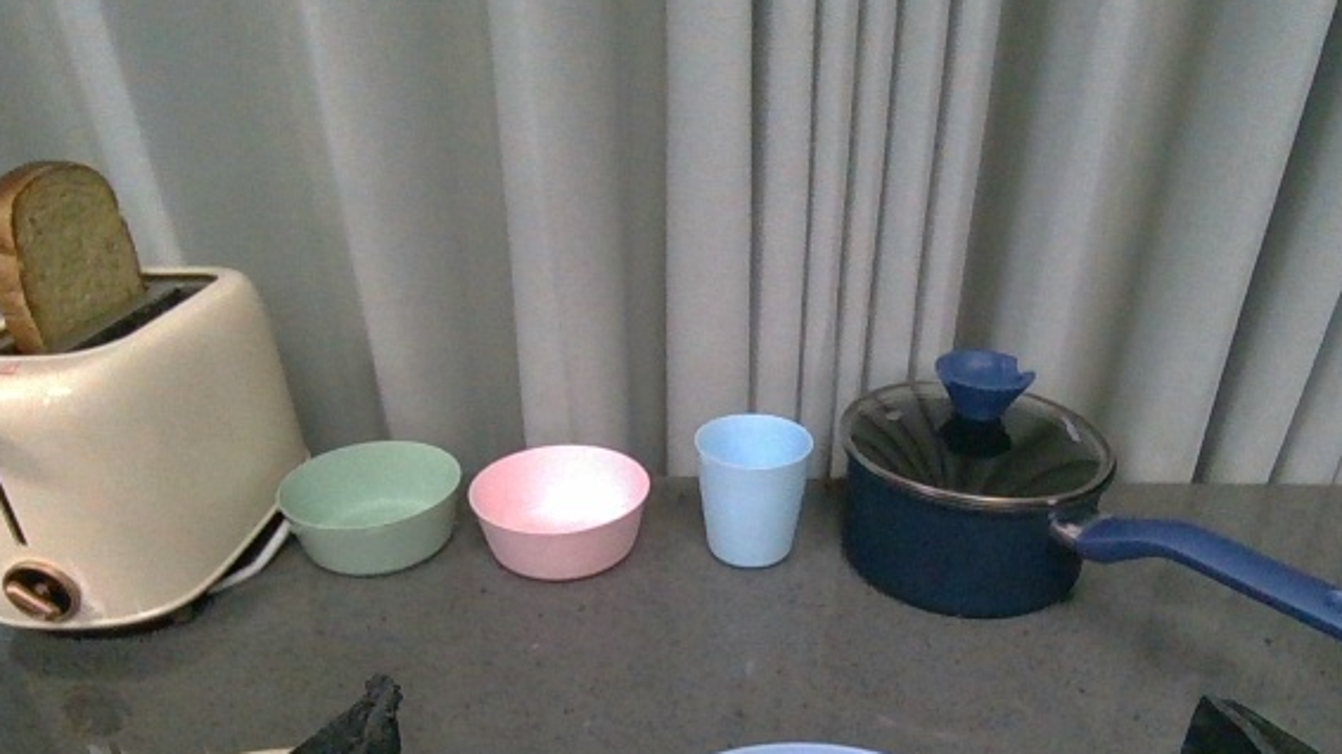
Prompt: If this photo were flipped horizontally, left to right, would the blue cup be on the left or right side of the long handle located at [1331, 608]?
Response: right

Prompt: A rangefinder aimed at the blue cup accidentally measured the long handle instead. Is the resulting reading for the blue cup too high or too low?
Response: too low

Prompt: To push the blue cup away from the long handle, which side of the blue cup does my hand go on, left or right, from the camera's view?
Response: right

